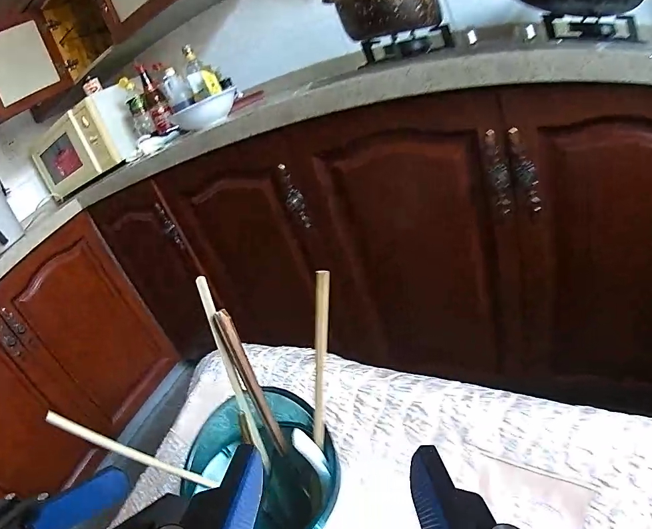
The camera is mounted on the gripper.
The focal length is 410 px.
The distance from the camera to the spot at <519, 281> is 0.705 m.
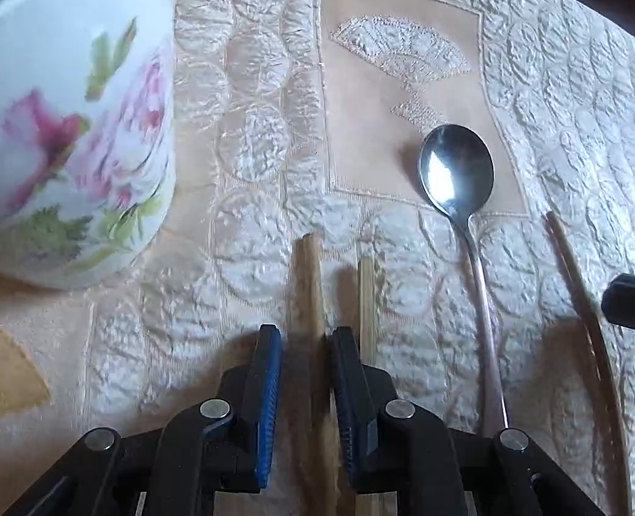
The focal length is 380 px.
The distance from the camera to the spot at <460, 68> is 0.180 m.
